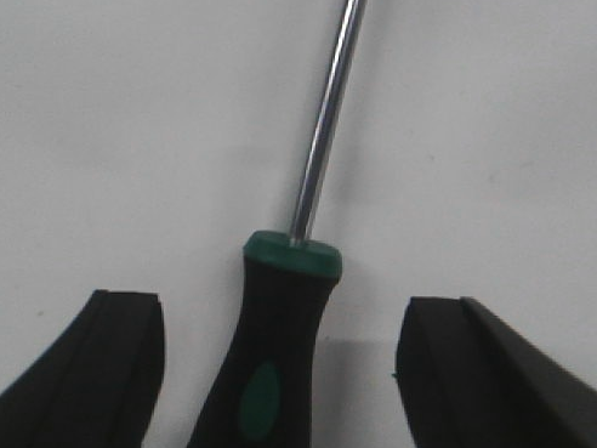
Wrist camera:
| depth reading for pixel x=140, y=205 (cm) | 17.1 |
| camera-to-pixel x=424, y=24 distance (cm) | 16.0 |
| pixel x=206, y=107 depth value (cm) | 16.7 |
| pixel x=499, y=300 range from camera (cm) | 16.6 |
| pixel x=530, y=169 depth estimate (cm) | 16.2 |
